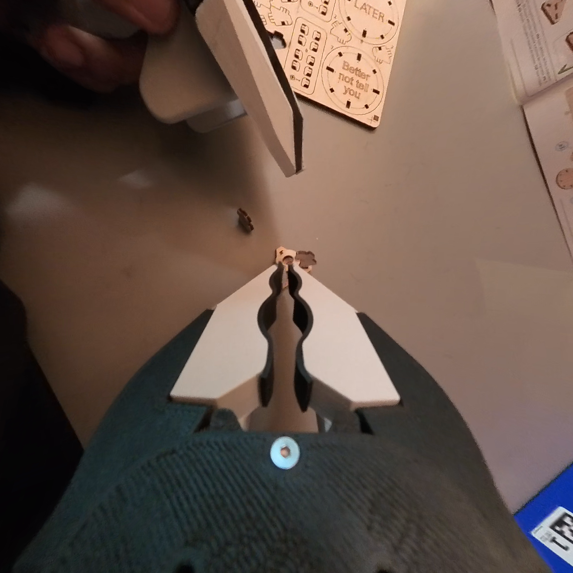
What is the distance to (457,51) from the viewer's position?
0.218 m

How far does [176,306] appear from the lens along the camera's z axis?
0.157 meters

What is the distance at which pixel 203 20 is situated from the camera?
0.084m

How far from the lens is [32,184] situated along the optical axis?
14.0 cm

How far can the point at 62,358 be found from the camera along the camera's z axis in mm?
141

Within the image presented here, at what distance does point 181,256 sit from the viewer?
0.521 feet

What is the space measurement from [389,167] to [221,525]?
0.232 meters

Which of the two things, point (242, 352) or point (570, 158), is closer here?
point (242, 352)

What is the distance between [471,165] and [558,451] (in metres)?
0.292

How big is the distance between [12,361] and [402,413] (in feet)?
0.614

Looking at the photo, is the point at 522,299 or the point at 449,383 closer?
the point at 449,383

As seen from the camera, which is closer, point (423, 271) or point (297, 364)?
point (297, 364)

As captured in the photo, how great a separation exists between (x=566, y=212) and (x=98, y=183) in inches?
15.93

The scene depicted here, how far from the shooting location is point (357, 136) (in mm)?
192

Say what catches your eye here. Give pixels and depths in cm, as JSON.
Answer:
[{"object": "grey worktop", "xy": [403, 232], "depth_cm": 20.1}, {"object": "wooden puzzle sheet", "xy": [366, 102], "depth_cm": 19.2}]

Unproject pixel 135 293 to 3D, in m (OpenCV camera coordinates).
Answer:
(-0.095, 0.004, 0.152)

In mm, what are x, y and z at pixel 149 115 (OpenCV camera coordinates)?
(-89, -111, 155)

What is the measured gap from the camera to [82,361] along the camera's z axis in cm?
14.4
